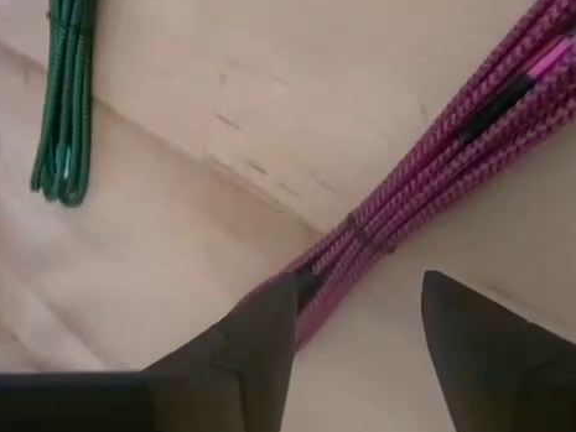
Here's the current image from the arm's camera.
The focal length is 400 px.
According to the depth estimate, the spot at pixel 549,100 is 8.4 centimetres from the camera.
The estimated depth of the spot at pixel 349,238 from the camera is 12.0 centimetres.
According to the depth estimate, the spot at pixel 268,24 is 14.2 centimetres from the camera.
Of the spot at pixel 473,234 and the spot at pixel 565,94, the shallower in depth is the spot at pixel 565,94.
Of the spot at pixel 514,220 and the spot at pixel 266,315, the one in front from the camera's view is the spot at pixel 266,315.
